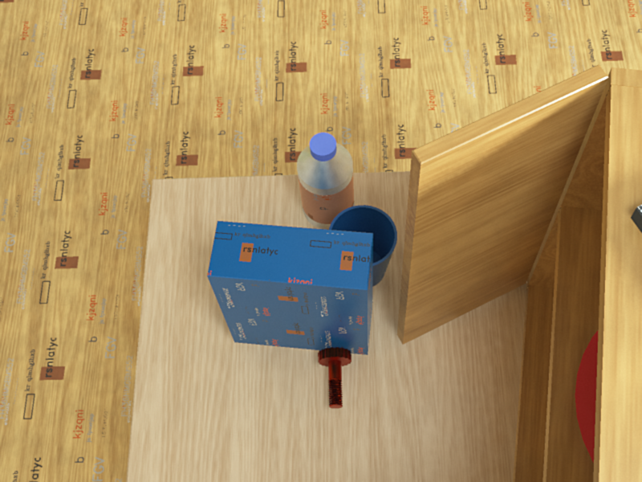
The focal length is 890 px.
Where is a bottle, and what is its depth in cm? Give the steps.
Pixel: (325, 180)
Edges: (298, 182), (352, 180)
Apparent span = sqrt((352 - 298)**2 + (182 - 180)**2) = 54 px
True span ~ 6.3 cm
Distance from the camera = focal length * true span / apparent span = 890 * 6.3 / 54 = 103.8 cm
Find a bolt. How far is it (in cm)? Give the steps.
Pixel: (335, 371)
Edges: (334, 347), (334, 408)
Apparent span = 408 - 347 = 61 px
True span ~ 6.8 cm
Distance from the camera = focal length * true span / apparent span = 890 * 6.8 / 61 = 99.2 cm
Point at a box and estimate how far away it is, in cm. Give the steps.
Pixel: (294, 285)
Edges: (209, 280), (371, 294)
Apparent span = sqrt((371 - 209)**2 + (294 - 280)**2) = 163 px
True span ~ 16.3 cm
Distance from the camera = focal length * true span / apparent span = 890 * 16.3 / 163 = 89.0 cm
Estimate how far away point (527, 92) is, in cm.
203.7
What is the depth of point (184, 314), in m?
1.074
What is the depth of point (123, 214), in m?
1.951
